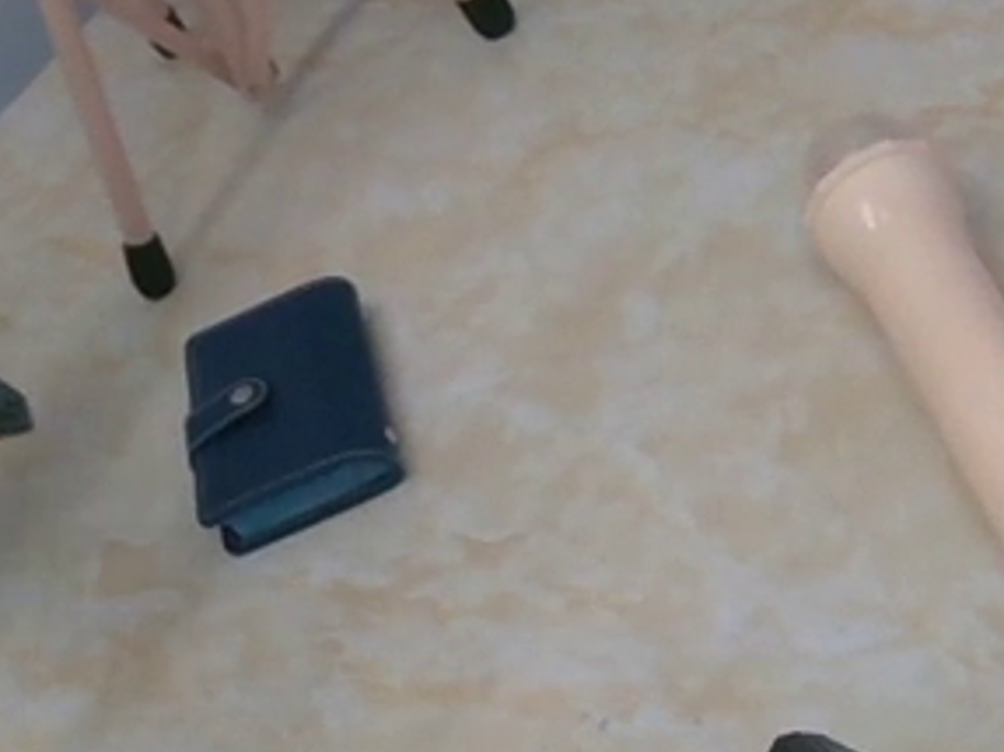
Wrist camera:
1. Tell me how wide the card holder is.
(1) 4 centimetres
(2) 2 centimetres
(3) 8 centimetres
3
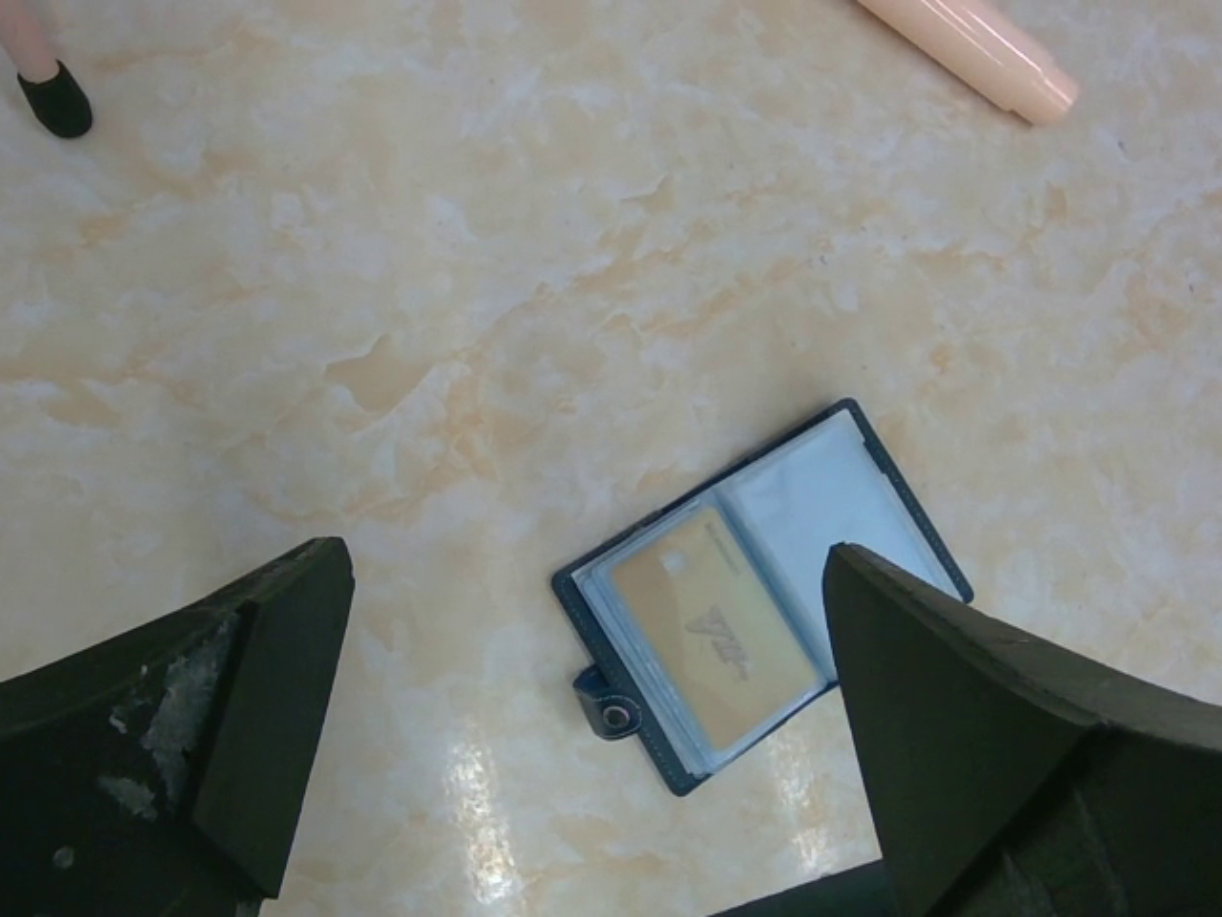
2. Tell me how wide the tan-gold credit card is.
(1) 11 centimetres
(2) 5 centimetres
2
